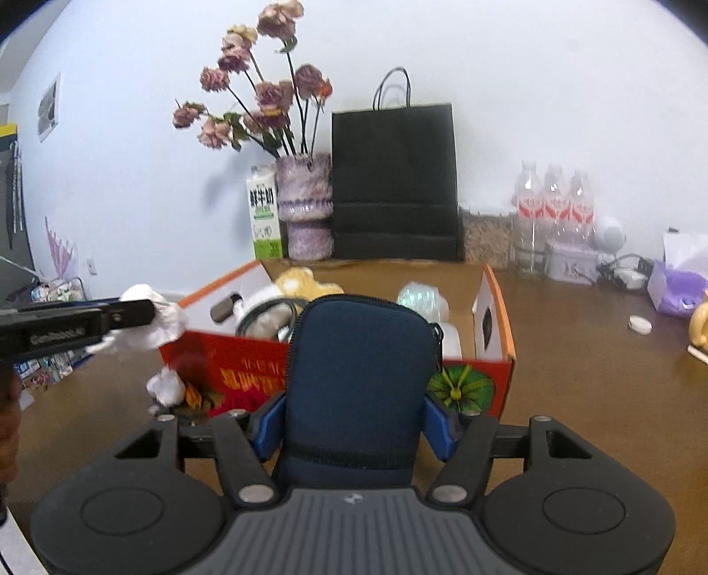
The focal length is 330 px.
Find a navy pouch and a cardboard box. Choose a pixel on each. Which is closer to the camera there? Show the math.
Navy pouch: at (362, 358), depth ≈ 11.5 cm
Cardboard box: at (247, 370), depth ≈ 26.8 cm
Compare the depths: 11.5 < 26.8
Closer to the camera: navy pouch
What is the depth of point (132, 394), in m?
0.298
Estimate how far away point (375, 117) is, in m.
0.560
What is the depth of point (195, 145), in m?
0.815
